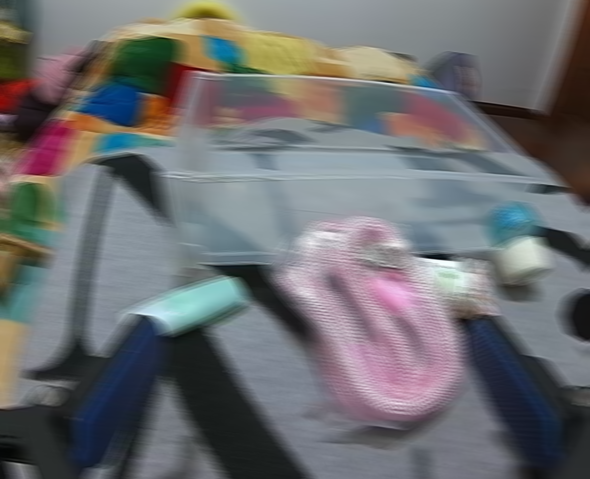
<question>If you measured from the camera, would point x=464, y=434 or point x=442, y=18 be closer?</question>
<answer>Point x=464, y=434.</answer>
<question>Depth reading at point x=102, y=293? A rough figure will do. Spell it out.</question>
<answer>Twenty-one centimetres.</answer>
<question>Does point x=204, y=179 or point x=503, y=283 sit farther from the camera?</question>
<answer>Point x=503, y=283.</answer>
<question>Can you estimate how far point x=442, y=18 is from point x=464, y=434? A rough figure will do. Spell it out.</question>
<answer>Two hundred four centimetres.</answer>
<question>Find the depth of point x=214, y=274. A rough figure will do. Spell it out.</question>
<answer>Twenty-three centimetres.</answer>
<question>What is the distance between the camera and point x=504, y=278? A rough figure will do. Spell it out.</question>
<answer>Twenty-three centimetres.</answer>
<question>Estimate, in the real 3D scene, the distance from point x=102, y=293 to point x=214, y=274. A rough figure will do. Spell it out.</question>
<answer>Seven centimetres.</answer>
